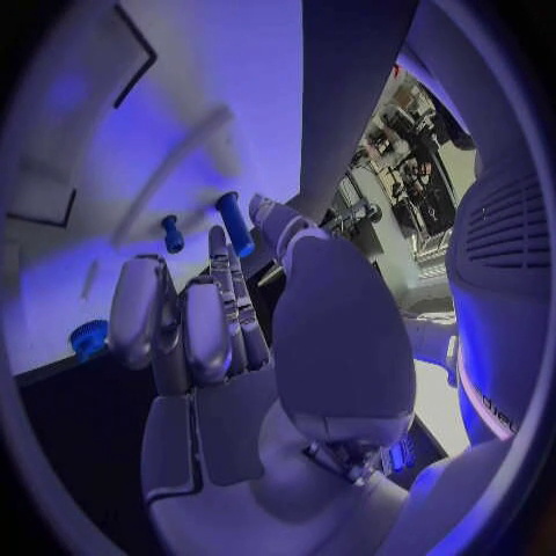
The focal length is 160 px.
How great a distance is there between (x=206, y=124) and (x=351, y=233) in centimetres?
156.8

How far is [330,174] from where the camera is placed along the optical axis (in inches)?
8.92

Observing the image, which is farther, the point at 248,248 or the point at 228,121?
the point at 248,248

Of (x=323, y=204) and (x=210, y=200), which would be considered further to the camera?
(x=323, y=204)

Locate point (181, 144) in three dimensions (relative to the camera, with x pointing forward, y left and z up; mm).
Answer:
(61, 47, 54)

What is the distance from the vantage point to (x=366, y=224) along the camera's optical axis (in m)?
1.32

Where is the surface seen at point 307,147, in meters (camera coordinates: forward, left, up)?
(0.134, -0.033, 0.103)

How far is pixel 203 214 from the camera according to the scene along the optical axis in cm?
12.0

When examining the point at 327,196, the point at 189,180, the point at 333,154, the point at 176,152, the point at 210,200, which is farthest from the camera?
the point at 327,196

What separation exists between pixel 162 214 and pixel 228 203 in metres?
0.05

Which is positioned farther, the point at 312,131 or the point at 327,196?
the point at 327,196

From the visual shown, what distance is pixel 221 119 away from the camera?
0.07 meters

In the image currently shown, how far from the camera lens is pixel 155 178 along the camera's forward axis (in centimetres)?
6.5

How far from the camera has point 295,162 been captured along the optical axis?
0.476 ft

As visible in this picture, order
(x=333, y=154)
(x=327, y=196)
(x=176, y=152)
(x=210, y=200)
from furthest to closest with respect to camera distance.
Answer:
(x=327, y=196) → (x=333, y=154) → (x=210, y=200) → (x=176, y=152)

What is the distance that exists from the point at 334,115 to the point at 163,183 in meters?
0.14

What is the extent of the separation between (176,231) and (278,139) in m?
0.09

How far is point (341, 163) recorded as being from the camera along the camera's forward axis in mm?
209

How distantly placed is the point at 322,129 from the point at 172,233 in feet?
0.48

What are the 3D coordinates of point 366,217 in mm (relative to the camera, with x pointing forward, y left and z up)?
(1318, -895, 467)

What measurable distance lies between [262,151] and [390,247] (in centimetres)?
342.0

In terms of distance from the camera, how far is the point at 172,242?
0.299ft

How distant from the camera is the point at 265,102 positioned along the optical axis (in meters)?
0.07
